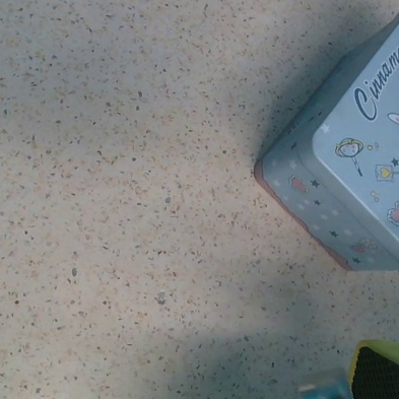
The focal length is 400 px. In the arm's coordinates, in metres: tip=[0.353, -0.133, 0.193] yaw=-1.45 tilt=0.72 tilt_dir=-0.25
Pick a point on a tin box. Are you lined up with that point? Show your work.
Tin box: pixel (377, 148)
Where the gripper would land if lowered vertically: (73, 313)
Error right in the image ≈ 0.184 m
Error up in the image ≈ 0.108 m
Image right, in the arm's axes = (cos(yaw), sin(yaw)) = (cos(-1.45), sin(-1.45)) = (0.121, -0.993)
Image up, in the arm's axes = (-sin(yaw), cos(yaw)) = (0.993, 0.121)
Move = error right × image right + error up × image up = 0.184 × (0.121, -0.993) + 0.108 × (0.993, 0.121) = (0.130, -0.170) m
Goal = tip + move = (0.353, -0.133) + (0.130, -0.170) = (0.483, -0.303) m
Distance to move = √(0.130² + (-0.170)²) = 0.214 m
Lined up (within 0.02 m)? 0.214 ≥ 0.02, so no
